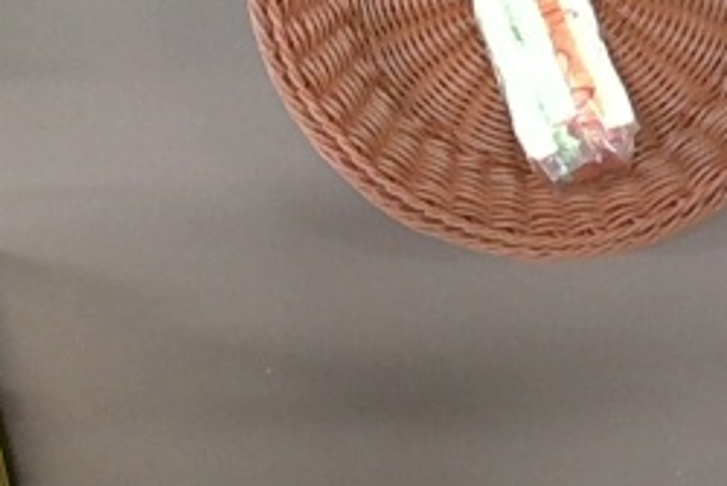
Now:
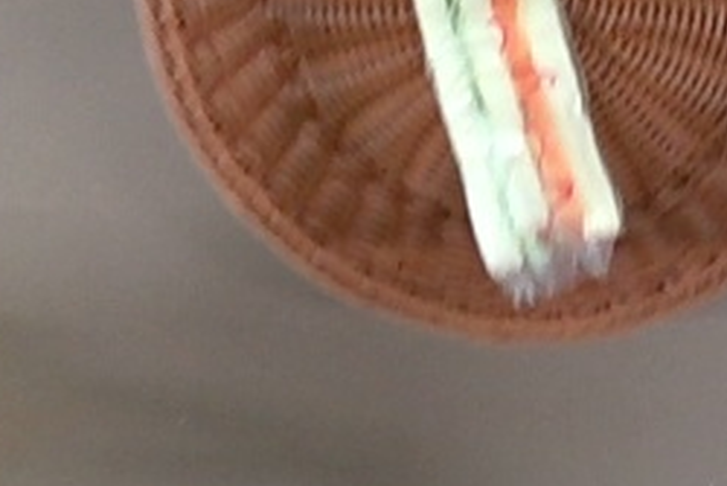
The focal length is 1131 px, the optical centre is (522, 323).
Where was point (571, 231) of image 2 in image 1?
[594, 123]
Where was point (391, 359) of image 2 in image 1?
[449, 302]
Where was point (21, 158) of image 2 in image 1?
[139, 139]
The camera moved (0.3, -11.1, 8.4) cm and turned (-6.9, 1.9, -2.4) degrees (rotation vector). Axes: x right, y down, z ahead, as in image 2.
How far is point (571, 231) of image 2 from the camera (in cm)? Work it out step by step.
Match in image 1: (594, 123)
Lens distortion: small
With the camera's turn undone = (594, 123) rotated by (6.9, -1.9, 2.4) degrees = (569, -18)
Parallax in y = -18 - 231 = -249 px
Pixels from centre = -18 - 323 = -341 px
Depth = (focal length * move down - pixels from centre * move ahead) / parallax = (1131 * (-11.1) - (-341) * 8.4) / (-249) = (-12554.1 - (-2864.4)) / (-249) = -9689.7 / (-249) = 38.9 cm
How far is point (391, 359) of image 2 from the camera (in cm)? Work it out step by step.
Match in image 1: (449, 302)
Lens distortion: small
With the camera's turn undone = (449, 302) rotated by (6.9, -1.9, 2.4) degrees = (414, 161)
Parallax in y = 161 - 359 = -198 px
Pixels from centre = 161 - 323 = -162 px
Depth = (focal length * move down - pixels from centre * move ahead) / parallax = (1131 * (-11.1) - (-162) * 8.4) / (-198) = (-12554.1 - (-1360.8)) / (-198) = -11193.3 / (-198) = 56.5 cm
